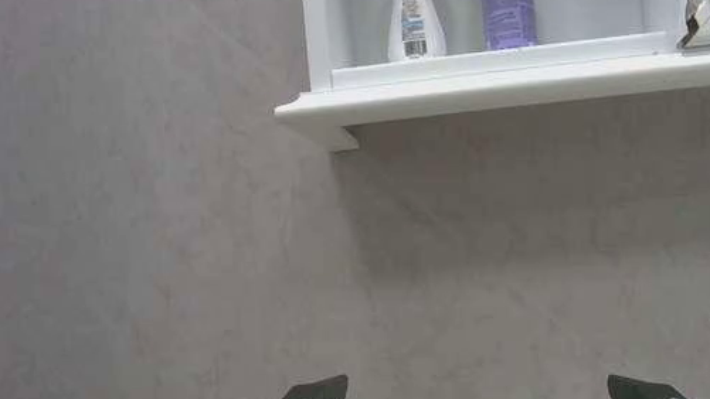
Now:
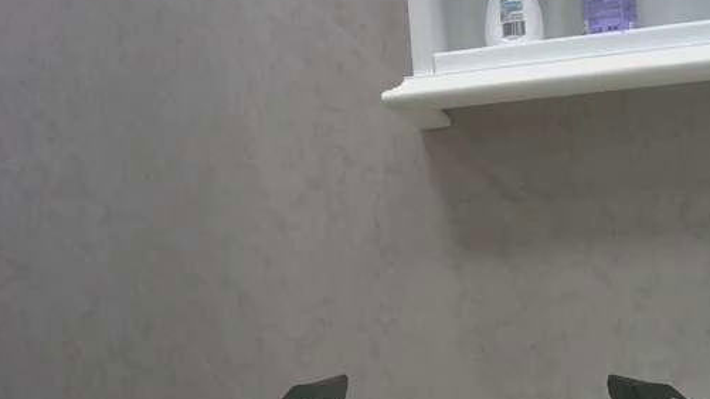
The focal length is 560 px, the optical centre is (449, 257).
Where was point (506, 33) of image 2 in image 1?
[408, 52]
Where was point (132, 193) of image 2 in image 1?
[17, 221]
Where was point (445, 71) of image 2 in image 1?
[344, 86]
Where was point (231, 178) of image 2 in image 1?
[128, 205]
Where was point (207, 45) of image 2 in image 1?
[104, 66]
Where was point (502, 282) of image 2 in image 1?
[415, 307]
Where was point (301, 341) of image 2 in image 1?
[203, 377]
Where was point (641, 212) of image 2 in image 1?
[552, 232]
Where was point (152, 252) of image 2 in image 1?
[38, 285]
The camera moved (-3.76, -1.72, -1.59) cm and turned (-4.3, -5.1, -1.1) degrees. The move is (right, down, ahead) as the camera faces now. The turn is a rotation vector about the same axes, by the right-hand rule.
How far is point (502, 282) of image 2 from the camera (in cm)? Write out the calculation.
Same point in image 1: (415, 307)
Lens distortion: small
Corrected for the turn = (415, 307) rotated by (4.3, 5.1, 1.1) degrees = (464, 265)
Disparity in x = 464 − 502 = -38 px
Pixels from centre = 464 − 449 = 15 px
Depth = (focal length × move right − pixels from centre × move ahead) / disparity = (560 × (-3.76) − 15 × (-1.59)) / (-38) = (-2105.6 − (-23.85)) / (-38) = -2081.75 / (-38) = 54.8 cm
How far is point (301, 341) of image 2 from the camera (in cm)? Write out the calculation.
Same point in image 1: (203, 377)
Lens distortion: small
Corrected for the turn = (203, 377) rotated by (4.3, 5.1, 1.1) degrees = (261, 326)
Disparity in x = 261 − 301 = -40 px
Pixels from centre = 261 − 449 = -188 px
Depth = (focal length × move right − pixels from centre × move ahead) / disparity = (560 × (-3.76) − (-188) × (-1.59)) / (-40) = (-2105.6 − 298.92) / (-40) = -2404.52 / (-40) = 60.1 cm
